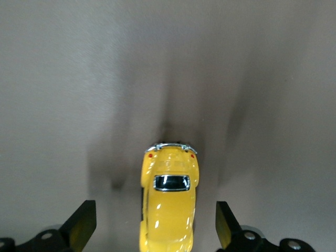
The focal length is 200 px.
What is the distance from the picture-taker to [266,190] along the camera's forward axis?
179mm

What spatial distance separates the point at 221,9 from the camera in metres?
0.134

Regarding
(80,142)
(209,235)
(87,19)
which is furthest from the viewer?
(209,235)

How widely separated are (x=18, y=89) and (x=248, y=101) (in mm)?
164

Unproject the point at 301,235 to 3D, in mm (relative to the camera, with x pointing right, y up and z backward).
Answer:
(129, -105, -198)

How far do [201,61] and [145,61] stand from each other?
0.039 meters

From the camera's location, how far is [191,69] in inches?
5.66

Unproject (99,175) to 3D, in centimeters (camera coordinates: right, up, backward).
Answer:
(-5.6, -3.7, -16.1)

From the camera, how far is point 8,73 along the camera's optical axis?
0.134 meters

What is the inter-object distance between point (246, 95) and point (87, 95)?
0.381 ft

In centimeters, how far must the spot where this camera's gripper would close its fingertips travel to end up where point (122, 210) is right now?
3.1

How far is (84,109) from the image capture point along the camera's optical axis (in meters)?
0.145

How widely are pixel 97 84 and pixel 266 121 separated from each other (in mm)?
129

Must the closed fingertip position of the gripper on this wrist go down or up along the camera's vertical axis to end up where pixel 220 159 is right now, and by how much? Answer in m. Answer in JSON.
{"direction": "up", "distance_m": 0.037}

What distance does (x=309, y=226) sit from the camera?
19.5 centimetres

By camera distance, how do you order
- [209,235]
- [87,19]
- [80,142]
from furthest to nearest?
[209,235] > [80,142] > [87,19]

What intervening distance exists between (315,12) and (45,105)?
199 millimetres

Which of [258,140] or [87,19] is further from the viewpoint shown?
[258,140]

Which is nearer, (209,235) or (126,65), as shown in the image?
(126,65)

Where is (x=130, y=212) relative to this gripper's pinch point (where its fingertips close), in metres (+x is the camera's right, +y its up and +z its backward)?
(-0.023, -0.010, -0.009)

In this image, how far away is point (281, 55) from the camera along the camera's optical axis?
0.479 ft

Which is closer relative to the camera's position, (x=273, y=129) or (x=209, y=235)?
(x=273, y=129)

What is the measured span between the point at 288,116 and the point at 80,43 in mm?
162

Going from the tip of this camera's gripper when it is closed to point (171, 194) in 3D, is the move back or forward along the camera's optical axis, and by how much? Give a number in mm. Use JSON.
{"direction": "back", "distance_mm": 34}

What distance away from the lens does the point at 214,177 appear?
0.558 ft

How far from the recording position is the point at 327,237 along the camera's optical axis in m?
0.201

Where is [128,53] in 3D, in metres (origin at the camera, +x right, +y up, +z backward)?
(-0.028, 0.051, -0.137)
